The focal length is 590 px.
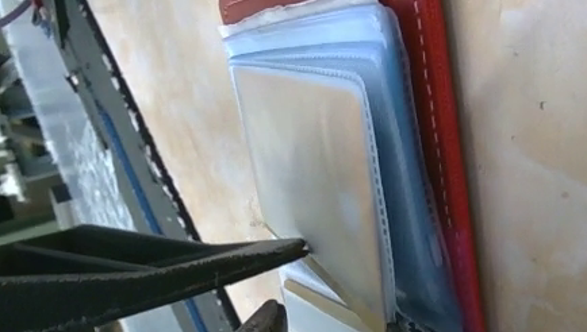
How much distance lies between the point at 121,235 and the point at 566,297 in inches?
5.03

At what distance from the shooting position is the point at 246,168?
0.743 feet

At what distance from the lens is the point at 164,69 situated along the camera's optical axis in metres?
0.287

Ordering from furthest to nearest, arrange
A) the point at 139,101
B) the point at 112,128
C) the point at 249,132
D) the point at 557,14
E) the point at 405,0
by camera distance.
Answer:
the point at 112,128
the point at 139,101
the point at 249,132
the point at 405,0
the point at 557,14

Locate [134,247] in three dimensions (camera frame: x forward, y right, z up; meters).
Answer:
(0.175, -0.046, -0.024)

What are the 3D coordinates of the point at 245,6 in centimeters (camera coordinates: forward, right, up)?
(17.8, -1.3, 4.6)

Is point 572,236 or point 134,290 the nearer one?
point 572,236

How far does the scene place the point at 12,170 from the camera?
3.490 m

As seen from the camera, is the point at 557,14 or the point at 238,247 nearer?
the point at 557,14

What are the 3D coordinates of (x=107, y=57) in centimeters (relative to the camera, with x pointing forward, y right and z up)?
(39.6, -11.8, 6.8)

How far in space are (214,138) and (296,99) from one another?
112mm

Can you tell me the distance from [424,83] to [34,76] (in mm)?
807

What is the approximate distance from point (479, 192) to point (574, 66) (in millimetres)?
33

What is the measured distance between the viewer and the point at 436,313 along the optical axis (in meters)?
0.121

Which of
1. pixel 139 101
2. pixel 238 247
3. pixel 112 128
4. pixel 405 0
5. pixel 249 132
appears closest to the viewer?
pixel 405 0

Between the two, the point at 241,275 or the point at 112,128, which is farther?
the point at 112,128

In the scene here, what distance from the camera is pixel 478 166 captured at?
0.111m

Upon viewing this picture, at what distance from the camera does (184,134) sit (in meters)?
0.290

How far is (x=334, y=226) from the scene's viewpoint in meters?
0.144

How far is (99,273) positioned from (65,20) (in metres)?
0.356

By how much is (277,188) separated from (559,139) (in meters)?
0.097

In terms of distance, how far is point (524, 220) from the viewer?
0.103 m

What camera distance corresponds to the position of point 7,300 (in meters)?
0.131
